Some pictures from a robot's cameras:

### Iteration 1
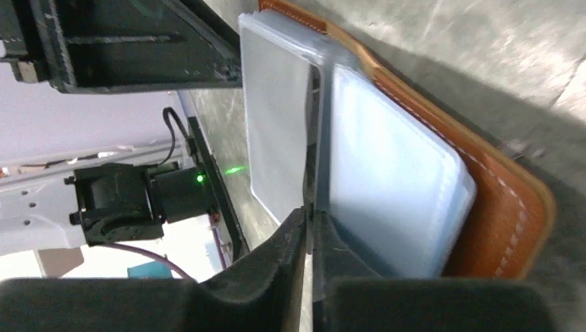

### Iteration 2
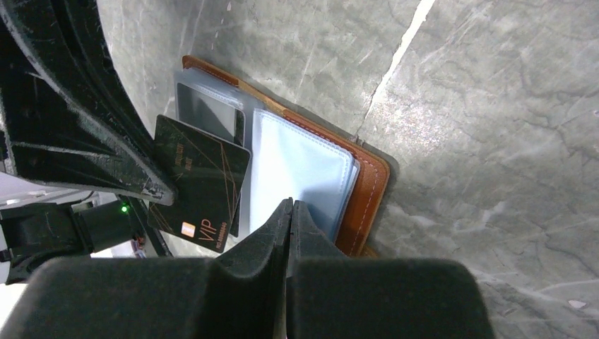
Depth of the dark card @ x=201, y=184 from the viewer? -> Roughly 17.9 cm.
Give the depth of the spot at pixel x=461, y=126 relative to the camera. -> Roughly 9.2 cm.
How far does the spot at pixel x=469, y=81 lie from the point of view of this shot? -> Roughly 8.7 cm.
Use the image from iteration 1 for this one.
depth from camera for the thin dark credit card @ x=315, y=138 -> Roughly 12.7 cm.
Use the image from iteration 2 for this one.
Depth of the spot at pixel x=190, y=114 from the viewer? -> Roughly 17.8 cm.
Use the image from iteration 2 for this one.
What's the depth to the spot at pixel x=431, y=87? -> Roughly 9.6 cm.
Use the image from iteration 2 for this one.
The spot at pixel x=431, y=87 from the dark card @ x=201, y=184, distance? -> Roughly 13.5 cm.
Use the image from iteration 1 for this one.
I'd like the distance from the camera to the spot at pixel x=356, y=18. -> Roughly 11.6 cm.
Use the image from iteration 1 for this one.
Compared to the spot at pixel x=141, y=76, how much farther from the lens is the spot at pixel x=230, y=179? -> Roughly 20.5 cm.
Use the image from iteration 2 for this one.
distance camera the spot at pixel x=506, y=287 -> Roughly 9.5 cm.
